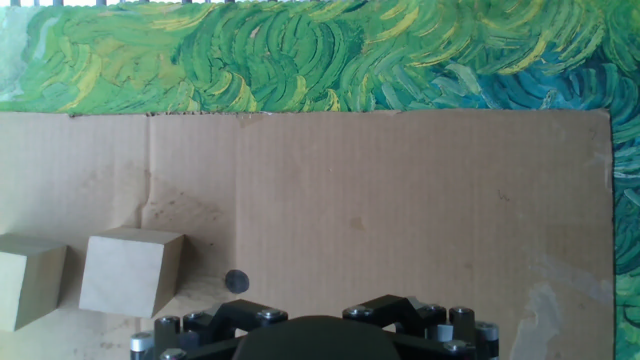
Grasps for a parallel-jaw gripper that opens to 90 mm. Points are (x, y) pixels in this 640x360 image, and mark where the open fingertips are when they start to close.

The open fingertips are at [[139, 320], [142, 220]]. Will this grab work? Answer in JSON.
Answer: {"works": true}

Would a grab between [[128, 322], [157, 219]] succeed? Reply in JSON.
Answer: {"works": true}

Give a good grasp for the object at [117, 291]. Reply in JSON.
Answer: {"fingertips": [[98, 232], [174, 306]]}

